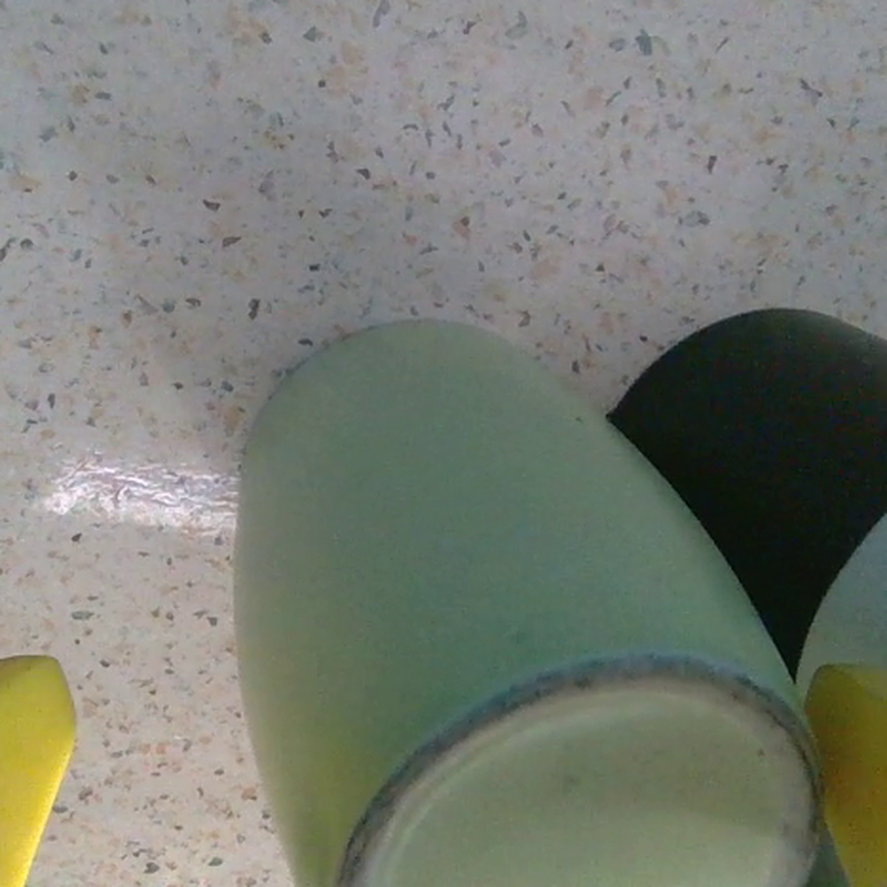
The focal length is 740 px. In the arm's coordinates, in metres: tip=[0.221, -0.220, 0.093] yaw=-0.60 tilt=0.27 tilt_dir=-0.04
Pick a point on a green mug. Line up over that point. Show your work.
Green mug: pixel (443, 546)
Spot straight below the gripper: (433, 701)
Offset right in the image ≈ 0.001 m
Offset up in the image ≈ 0.022 m
Image right, in the arm's axes = (cos(yaw), sin(yaw)) = (cos(-0.60), sin(-0.60)) = (0.825, -0.565)
Image up, in the arm's axes = (-sin(yaw), cos(yaw)) = (0.565, 0.825)
Move = offset right · image right + offset up · image up = 0.001 · (0.825, -0.565) + 0.022 · (0.565, 0.825) = (0.013, 0.018) m
Goal = tip + move = (0.221, -0.220) + (0.013, 0.018) = (0.234, -0.202) m
Distance to move = √(0.013² + 0.018²) = 0.022 m
Lined up already (within 0.02 m)? 0.022 ≥ 0.02, so no
